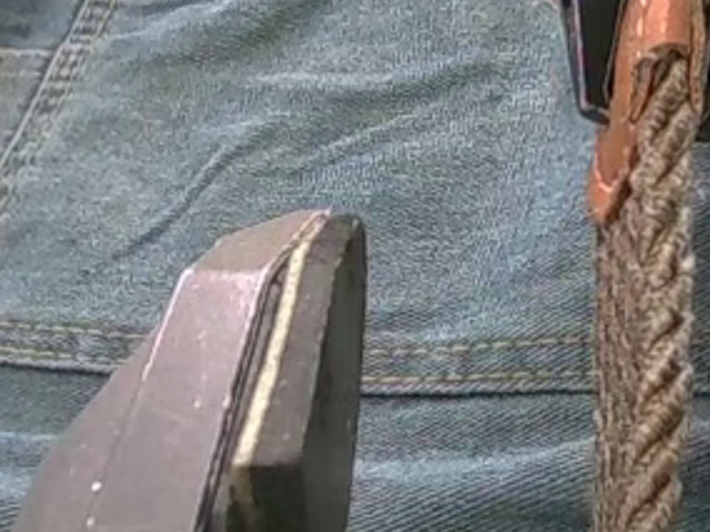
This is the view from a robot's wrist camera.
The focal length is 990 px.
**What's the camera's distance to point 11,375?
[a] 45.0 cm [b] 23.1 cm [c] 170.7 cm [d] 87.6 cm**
b

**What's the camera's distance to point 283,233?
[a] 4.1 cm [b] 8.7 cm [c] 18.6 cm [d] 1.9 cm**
b

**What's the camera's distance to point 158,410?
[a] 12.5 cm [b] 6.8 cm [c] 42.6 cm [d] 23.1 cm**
b

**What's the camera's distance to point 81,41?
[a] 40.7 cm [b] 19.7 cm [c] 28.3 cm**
c

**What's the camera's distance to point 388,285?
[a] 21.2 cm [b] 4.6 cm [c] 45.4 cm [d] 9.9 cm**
a

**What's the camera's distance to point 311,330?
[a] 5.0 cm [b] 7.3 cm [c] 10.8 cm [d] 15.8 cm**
b

